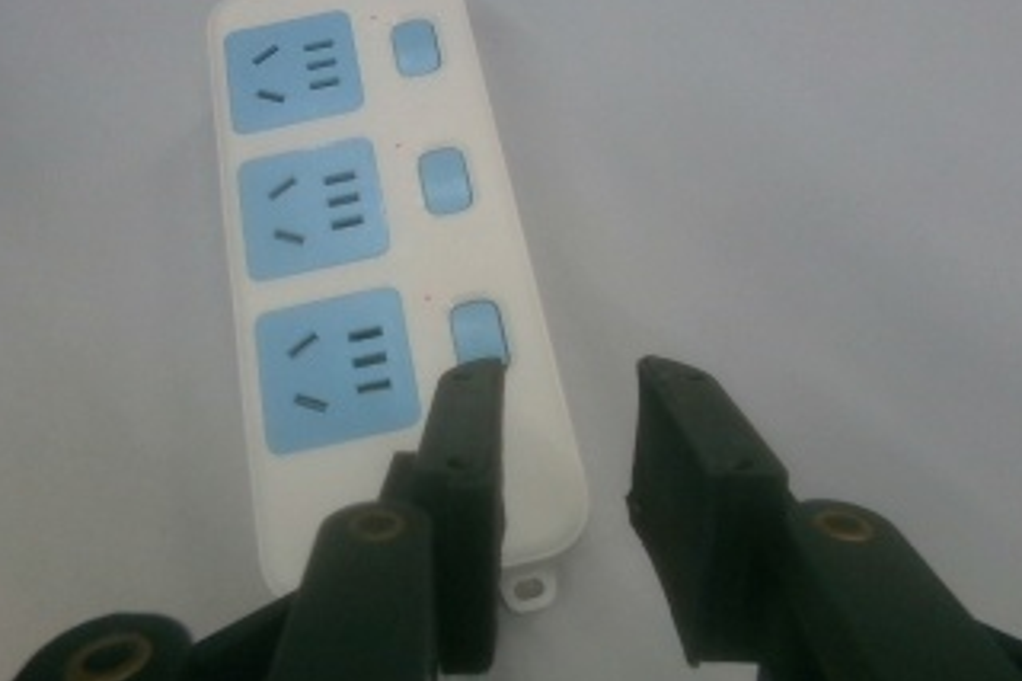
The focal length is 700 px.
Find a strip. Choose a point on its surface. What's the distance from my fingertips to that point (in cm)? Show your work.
Where the fingertips would meet: pixel (564, 408), depth ≈ 11.2 cm
Strip: pixel (362, 273), depth ≈ 16.2 cm
Forward = object depth - fingertip depth = 16.2 - 11.2 = 5.0 cm
Right of the fingertips ≈ -4.3 cm
Down from the fingertips ≈ -2.8 cm
Distance = sqrt(forward^2 + right^2 + down^2) = sqrt(5.0^2 + (-4.3)^2 + (-2.8)^2) = 7.2 cm
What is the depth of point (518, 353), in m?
0.16
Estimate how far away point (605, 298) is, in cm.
19.1
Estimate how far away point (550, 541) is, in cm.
14.3
